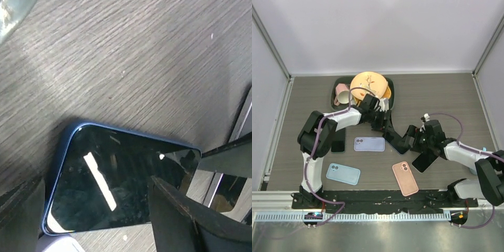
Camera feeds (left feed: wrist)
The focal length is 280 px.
Along the gripper's pointing direction, how far is the fingertip plane from the phone at (114, 187)?
(1) 1.3 centimetres
(2) 2.3 centimetres
1

Check whether the end effector's approach axis comes within 1.9 centimetres of the phone at (114, 187).
(1) Yes
(2) No
2

